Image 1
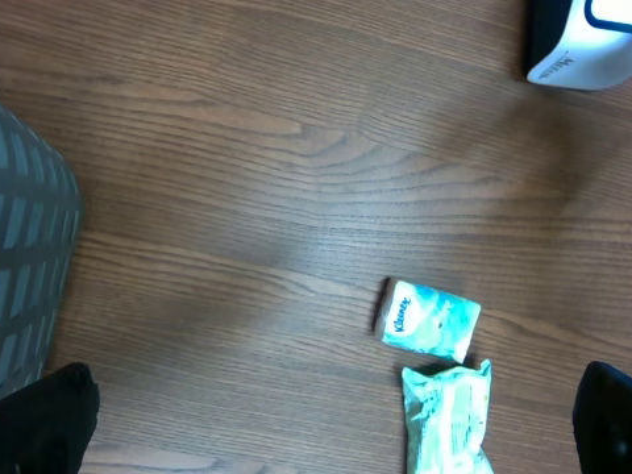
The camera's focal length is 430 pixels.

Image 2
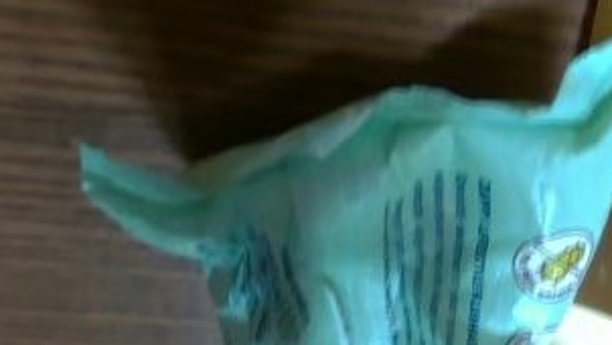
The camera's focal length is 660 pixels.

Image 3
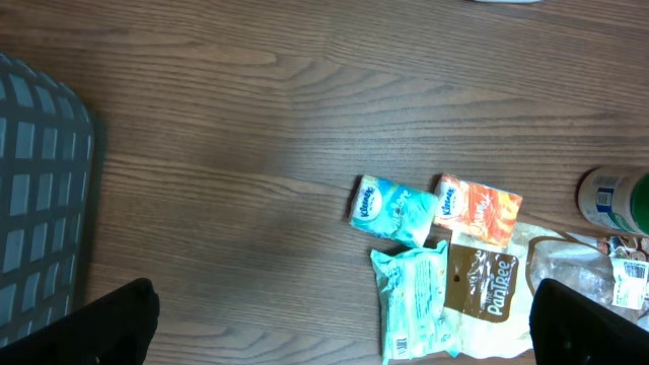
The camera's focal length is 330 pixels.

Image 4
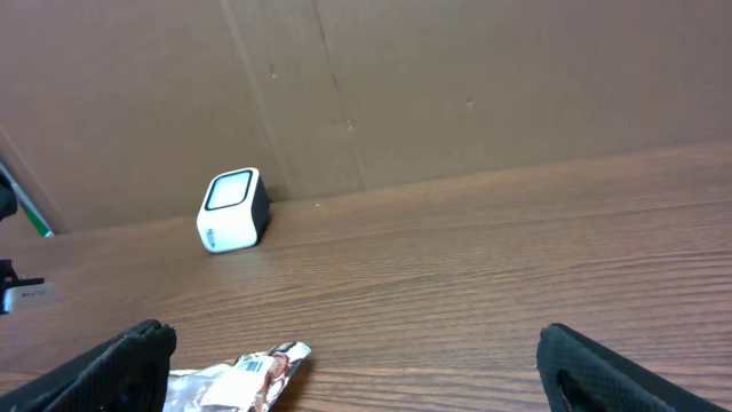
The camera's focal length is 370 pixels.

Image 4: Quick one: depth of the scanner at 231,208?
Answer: 0.555 m
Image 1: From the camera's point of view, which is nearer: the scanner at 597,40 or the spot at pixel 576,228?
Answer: The scanner at 597,40
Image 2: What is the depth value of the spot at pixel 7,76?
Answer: 0.113 m
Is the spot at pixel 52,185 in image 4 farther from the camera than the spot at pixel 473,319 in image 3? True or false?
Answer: True
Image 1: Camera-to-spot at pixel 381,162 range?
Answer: 0.369 m
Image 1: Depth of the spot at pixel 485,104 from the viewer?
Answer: 0.385 m
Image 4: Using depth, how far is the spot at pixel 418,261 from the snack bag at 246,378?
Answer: 0.222 m
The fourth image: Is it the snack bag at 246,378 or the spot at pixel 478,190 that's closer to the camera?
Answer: The snack bag at 246,378
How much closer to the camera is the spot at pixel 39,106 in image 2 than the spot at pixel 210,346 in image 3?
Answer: 0.225 m
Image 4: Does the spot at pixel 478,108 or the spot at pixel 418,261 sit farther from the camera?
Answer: The spot at pixel 478,108
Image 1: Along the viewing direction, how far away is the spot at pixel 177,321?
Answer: 0.342 m
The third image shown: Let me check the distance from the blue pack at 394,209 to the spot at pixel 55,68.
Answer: 0.357 m
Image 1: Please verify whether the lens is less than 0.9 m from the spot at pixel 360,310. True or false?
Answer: True
